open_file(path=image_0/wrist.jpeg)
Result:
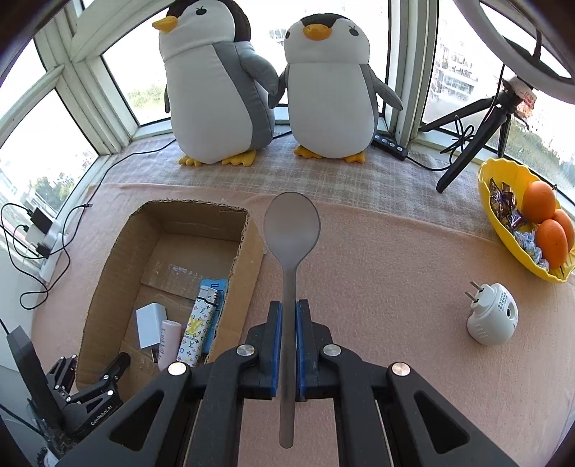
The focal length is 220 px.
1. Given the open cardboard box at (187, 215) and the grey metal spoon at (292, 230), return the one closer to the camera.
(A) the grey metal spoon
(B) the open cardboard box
A
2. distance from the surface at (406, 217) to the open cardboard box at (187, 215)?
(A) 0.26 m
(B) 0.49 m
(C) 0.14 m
A
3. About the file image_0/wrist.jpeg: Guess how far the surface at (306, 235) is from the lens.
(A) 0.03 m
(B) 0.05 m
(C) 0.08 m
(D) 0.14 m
D
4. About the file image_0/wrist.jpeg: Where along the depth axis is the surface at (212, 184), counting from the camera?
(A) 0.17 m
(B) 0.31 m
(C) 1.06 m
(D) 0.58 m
B
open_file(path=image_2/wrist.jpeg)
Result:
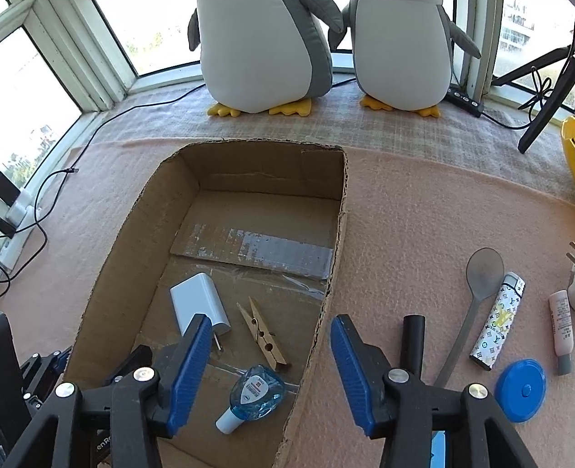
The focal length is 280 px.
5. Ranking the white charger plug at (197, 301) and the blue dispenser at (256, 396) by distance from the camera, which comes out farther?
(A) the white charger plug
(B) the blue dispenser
A
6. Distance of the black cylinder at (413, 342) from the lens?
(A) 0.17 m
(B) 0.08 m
A
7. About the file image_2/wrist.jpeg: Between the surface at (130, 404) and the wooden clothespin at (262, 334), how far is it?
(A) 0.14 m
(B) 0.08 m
A
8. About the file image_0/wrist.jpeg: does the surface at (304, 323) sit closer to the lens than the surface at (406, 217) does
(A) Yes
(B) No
A
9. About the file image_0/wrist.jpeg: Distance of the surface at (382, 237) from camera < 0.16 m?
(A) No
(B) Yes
A
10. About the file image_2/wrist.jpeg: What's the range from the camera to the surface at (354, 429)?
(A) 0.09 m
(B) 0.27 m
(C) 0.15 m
C
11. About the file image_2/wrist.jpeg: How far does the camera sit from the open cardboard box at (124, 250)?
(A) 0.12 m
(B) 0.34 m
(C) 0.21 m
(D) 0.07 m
C
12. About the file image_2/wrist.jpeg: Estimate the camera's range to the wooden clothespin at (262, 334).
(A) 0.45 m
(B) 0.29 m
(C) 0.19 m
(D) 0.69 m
C
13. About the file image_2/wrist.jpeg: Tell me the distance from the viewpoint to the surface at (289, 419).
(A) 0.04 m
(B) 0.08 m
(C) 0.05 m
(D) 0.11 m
D
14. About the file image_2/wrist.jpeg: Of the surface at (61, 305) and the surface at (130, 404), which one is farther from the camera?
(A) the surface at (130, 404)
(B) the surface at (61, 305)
B
